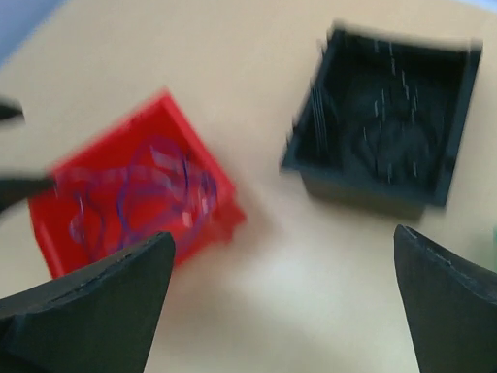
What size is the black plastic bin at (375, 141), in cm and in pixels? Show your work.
True span ≈ 11.8 cm
Opposite edges: (307, 98), (462, 135)
Span in the image = √((462 − 307)² + (135 − 98)²) = 159 px
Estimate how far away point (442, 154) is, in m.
0.268
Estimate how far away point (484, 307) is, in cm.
7.8
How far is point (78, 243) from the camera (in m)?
0.350
